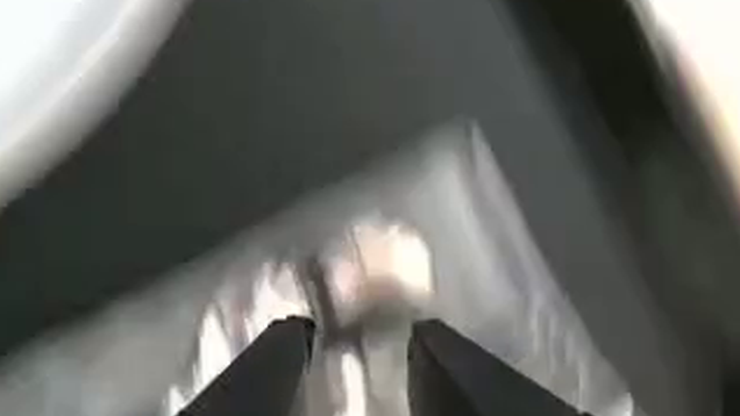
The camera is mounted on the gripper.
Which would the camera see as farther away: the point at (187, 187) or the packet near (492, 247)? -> The packet near (492, 247)
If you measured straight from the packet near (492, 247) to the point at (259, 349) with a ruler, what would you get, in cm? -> 12.7 cm
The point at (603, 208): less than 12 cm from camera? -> No
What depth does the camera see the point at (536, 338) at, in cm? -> 21.0 cm
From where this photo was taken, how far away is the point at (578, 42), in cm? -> 22.5 cm
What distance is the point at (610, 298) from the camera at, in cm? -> 22.4 cm
